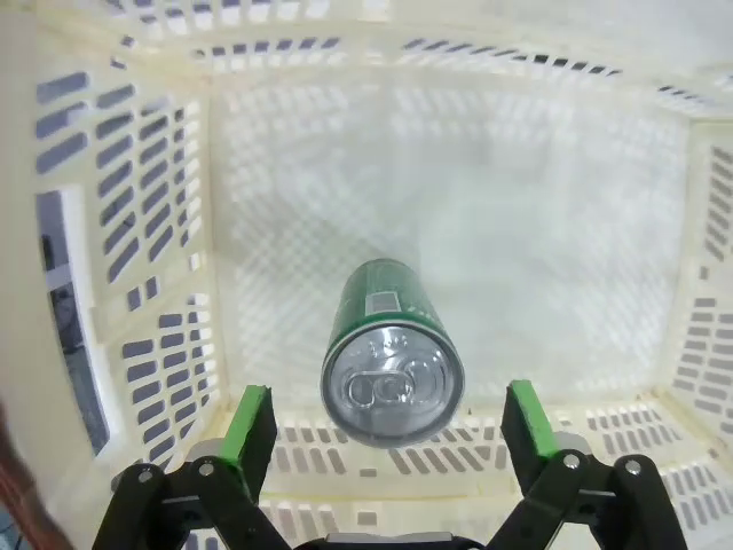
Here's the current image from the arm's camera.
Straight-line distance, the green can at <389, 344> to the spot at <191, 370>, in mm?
Approximately 155 millimeters.
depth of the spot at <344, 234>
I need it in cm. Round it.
It's roughly 26 centimeters from the lens.
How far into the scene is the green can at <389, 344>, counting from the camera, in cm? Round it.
I'd say 14 centimeters.
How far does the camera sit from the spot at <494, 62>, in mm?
About 201 millimeters from the camera.
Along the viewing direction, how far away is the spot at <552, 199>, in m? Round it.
Roughly 0.25 meters from the viewpoint.
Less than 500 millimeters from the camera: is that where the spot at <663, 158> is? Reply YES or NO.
YES
